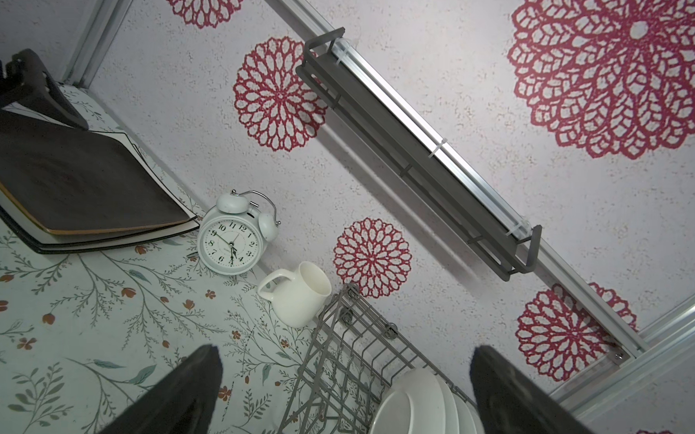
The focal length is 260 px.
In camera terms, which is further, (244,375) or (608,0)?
(608,0)

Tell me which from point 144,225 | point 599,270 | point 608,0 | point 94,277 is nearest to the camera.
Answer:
point 94,277

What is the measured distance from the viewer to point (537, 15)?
0.44 meters

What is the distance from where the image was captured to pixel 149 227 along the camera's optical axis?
1.249 feet

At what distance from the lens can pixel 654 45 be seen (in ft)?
1.38

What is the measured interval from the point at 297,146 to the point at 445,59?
32.3cm

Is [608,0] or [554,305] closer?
[608,0]

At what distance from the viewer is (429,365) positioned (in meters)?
0.60

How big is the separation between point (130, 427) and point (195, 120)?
64.3cm

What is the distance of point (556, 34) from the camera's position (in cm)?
44.1

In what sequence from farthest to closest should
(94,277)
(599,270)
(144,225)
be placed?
(599,270) > (144,225) > (94,277)

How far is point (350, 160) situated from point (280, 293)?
28.1cm

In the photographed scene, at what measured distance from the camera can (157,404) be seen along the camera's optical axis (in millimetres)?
69

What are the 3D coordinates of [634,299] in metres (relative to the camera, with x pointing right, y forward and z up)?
(0.542, 0.502, -0.145)

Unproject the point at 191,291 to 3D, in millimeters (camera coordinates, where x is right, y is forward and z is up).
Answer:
(-239, 406, -106)

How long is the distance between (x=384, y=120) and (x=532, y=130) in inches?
10.66

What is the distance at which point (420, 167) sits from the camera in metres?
0.40

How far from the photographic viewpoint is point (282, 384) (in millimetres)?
406

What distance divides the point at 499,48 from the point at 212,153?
23.76 inches

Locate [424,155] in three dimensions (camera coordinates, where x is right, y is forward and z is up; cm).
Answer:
(13.9, 47.3, 10.4)

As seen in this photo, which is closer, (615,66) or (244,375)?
(244,375)

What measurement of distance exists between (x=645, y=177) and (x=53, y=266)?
34.58 inches

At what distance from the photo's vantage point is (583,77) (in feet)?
1.46
